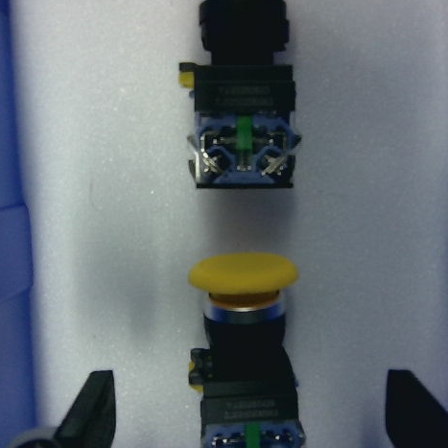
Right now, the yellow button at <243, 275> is 0.038 m from the gripper tips.
